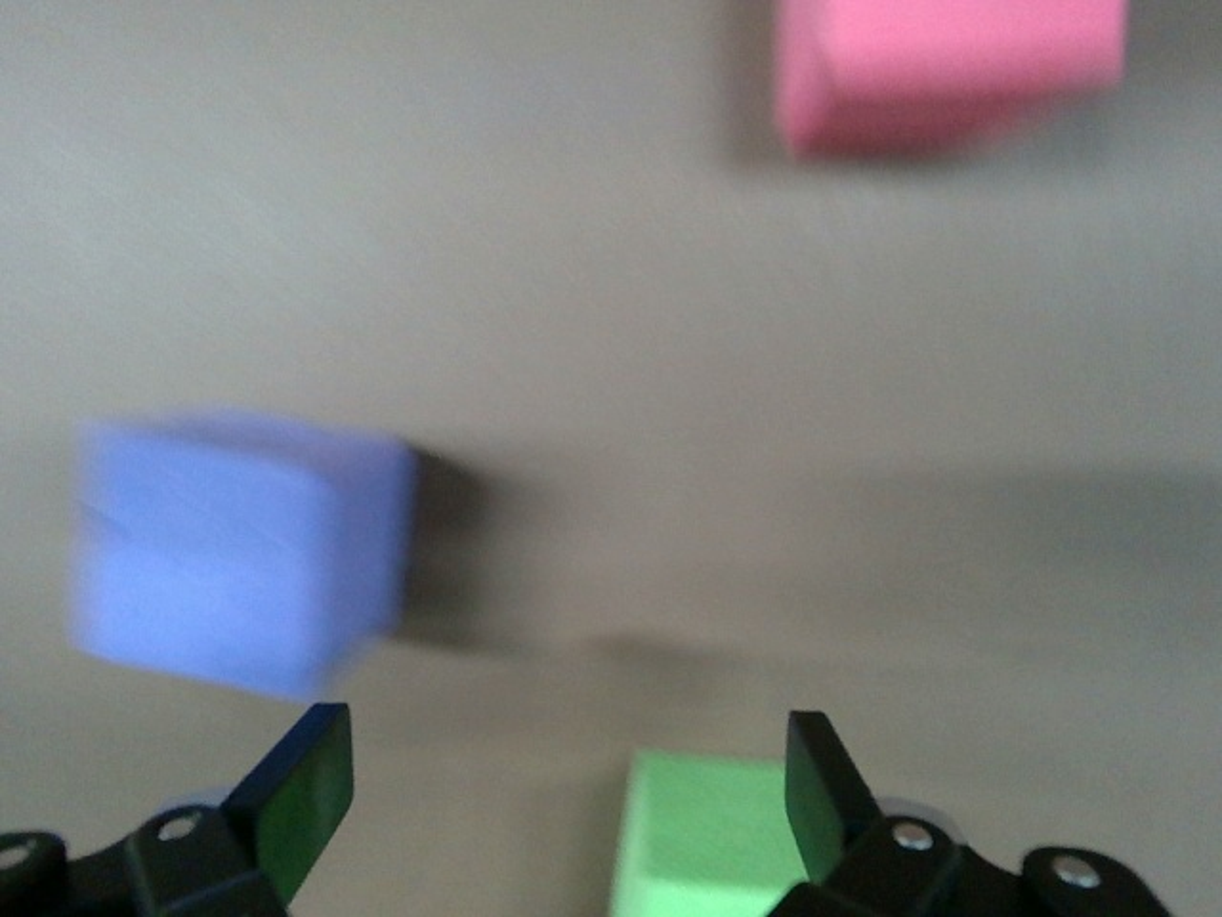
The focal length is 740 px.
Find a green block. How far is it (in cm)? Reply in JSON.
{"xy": [707, 831], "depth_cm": 20.2}
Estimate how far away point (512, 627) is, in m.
0.234
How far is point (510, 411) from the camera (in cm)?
22.3
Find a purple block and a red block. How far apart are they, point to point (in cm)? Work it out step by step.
Purple block: at (239, 553), depth ≈ 16.5 cm
Red block: at (946, 69), depth ≈ 15.4 cm
Difference in the image plane ≈ 18.5 cm
Depth difference = 16.5 − 15.4 = 1.1 cm
Straight-line distance = √(difference in the image plane² + depth difference²) = √(18.5² + 1.1²) = 18.5 cm
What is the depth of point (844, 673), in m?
0.232
